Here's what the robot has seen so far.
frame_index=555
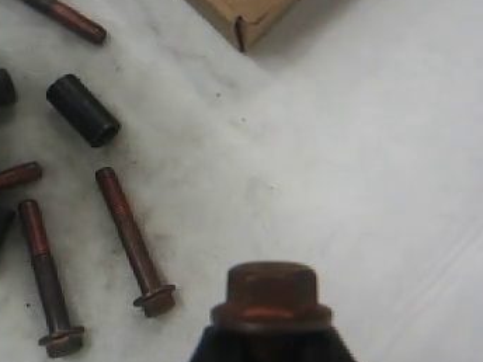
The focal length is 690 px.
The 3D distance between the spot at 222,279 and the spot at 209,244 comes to 1.8cm.
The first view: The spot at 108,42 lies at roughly 35.3cm from the camera.
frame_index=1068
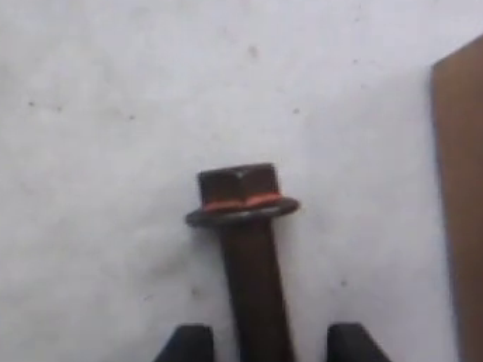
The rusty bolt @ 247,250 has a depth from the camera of 11.8cm.
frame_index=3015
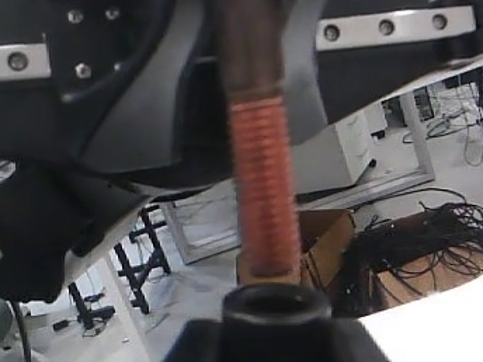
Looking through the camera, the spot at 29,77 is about 16.1cm away.
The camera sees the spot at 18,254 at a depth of 27.2cm.
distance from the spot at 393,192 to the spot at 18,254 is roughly 276.6cm
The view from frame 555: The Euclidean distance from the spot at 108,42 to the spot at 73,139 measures 5.3cm.
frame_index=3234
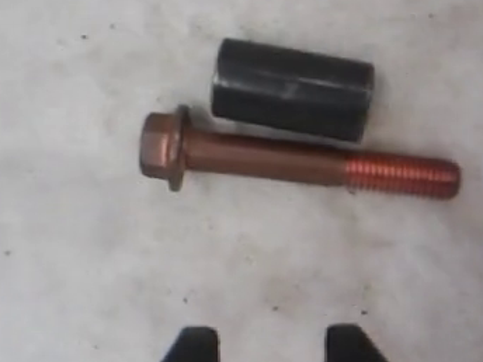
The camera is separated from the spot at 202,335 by 11.0cm.
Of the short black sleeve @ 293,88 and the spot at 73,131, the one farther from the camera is the spot at 73,131.
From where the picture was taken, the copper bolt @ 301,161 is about 15.6cm away.
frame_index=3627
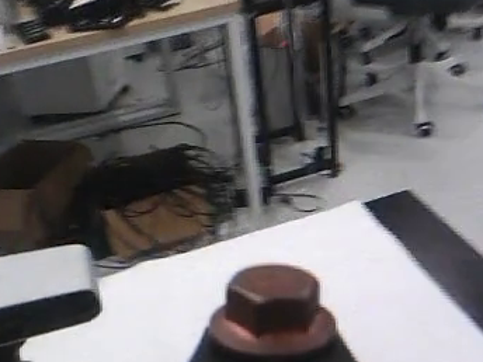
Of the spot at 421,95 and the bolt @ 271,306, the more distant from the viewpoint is the spot at 421,95.
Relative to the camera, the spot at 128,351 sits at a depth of 71.2cm.
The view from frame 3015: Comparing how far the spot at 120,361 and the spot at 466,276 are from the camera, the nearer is the spot at 466,276.
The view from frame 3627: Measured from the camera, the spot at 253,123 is 212.8cm away.
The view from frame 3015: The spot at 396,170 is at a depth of 314.2cm.
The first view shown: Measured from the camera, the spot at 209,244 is 33.3cm away.
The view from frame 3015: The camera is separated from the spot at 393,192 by 293.7cm.
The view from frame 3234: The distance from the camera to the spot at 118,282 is 19.0cm.
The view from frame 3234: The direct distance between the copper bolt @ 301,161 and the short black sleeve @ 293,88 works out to 1.8cm.
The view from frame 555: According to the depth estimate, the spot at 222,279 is 32.9cm from the camera.
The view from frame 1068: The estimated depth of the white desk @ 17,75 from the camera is 12.5cm.
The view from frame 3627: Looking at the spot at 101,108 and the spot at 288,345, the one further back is the spot at 101,108.
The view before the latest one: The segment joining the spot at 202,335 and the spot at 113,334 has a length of 9.4cm.
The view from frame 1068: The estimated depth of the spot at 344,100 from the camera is 13.8cm.
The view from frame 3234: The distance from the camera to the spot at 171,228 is 18.1cm.
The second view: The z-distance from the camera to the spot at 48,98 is 12.5cm.
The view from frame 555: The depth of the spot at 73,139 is 34.4cm.
